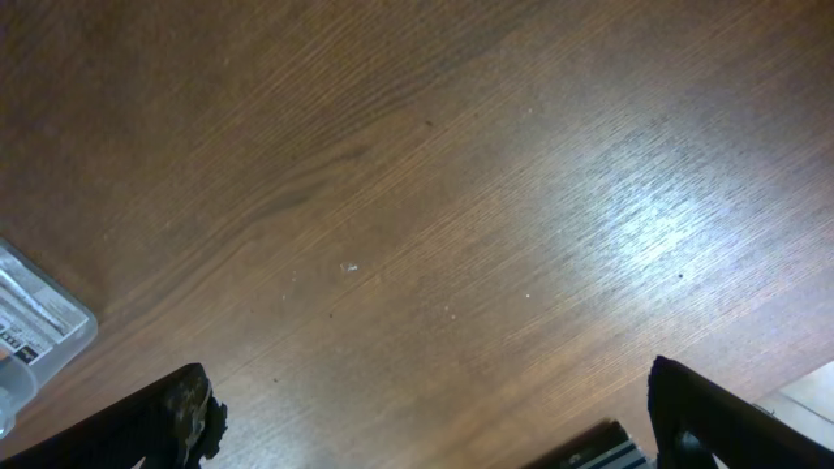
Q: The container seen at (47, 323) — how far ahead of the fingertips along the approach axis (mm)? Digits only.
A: 157
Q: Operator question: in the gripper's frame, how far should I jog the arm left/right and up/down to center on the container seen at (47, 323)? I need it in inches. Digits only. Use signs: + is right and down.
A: -9.7, 4.0
